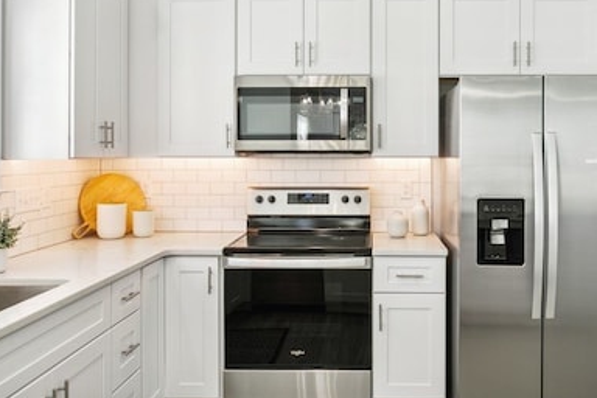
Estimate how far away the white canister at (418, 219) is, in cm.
334.8
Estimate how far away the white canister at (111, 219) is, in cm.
321.9
